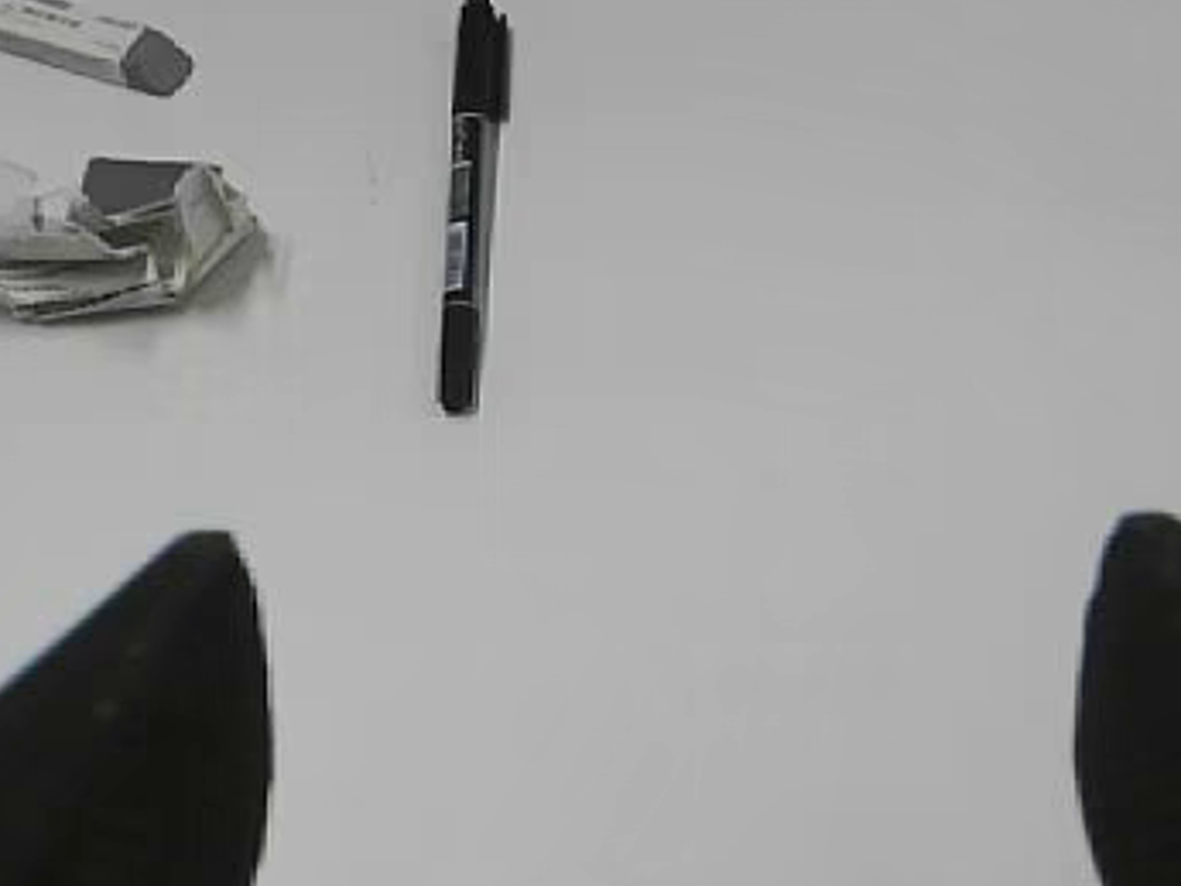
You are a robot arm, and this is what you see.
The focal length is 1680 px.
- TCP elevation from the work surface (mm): 221
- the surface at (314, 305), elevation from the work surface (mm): 0
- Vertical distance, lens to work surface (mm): 333
